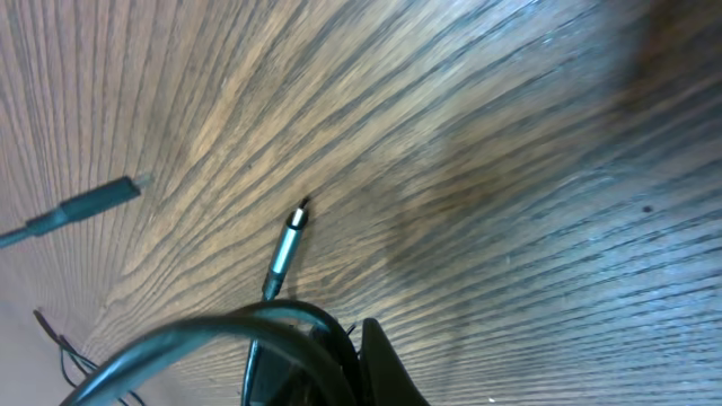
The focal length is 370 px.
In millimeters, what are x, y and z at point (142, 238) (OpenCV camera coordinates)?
(-128, 22, 216)

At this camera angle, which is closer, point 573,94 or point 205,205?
point 573,94

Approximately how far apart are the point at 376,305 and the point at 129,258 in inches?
7.68

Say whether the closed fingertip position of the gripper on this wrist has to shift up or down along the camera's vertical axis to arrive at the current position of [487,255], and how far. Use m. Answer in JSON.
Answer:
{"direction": "up", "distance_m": 0.020}

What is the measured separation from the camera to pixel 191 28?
11.2 cm

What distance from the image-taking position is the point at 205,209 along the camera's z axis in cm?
16.3

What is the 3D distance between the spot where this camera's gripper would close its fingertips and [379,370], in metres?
0.030

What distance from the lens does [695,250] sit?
74mm

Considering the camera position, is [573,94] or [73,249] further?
[73,249]

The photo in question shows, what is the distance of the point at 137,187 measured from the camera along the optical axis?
18.5cm

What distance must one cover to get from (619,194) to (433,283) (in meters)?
0.057

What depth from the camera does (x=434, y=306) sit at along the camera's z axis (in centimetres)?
12.0

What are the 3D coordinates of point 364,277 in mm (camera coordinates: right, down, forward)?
(3, 27, 131)

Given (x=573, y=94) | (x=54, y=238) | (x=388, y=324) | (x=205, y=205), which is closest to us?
(x=573, y=94)

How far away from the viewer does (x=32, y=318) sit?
2.198 ft

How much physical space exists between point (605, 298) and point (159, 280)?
0.796 ft

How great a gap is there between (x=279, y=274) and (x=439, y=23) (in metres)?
0.112

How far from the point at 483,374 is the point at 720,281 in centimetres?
7.4

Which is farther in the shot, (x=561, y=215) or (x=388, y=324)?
(x=388, y=324)

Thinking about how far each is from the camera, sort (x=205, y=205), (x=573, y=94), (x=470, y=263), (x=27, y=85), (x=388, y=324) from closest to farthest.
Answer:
(x=573, y=94) < (x=470, y=263) < (x=388, y=324) < (x=205, y=205) < (x=27, y=85)

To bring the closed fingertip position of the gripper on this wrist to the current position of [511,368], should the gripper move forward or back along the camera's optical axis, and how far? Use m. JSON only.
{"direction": "forward", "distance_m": 0.023}

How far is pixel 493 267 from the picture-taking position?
0.101 metres

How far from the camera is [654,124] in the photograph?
0.219 feet

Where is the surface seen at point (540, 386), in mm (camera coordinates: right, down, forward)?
(58, 59, 115)

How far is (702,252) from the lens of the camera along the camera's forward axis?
74 mm

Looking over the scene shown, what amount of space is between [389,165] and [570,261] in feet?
0.168

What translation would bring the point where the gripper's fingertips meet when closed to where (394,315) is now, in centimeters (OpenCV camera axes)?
(1.4, 0.7, 3.9)
